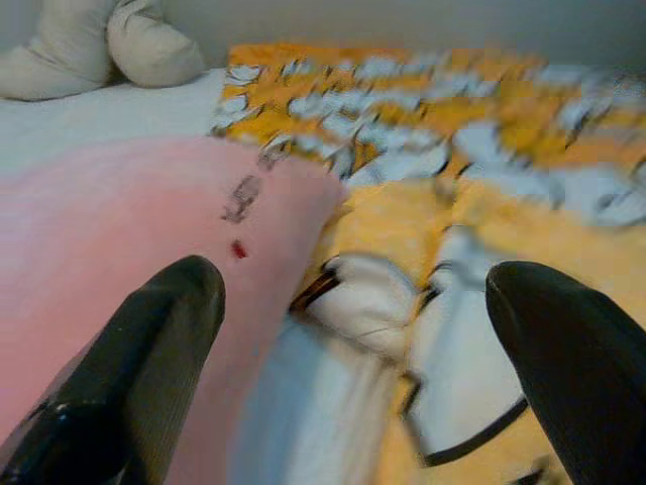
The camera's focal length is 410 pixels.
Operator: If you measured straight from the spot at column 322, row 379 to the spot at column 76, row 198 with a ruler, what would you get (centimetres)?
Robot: 18.7 cm
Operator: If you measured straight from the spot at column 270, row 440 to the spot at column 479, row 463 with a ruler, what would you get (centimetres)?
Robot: 11.8 cm
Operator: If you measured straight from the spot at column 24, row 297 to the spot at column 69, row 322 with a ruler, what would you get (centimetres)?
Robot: 2.8 cm
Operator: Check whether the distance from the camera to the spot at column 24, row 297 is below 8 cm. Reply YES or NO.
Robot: NO
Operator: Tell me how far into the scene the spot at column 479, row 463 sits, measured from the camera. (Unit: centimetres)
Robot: 20.1 cm
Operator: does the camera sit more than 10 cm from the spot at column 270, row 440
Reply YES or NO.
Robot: YES
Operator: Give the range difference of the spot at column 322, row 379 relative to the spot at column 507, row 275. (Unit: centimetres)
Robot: 17.7 cm
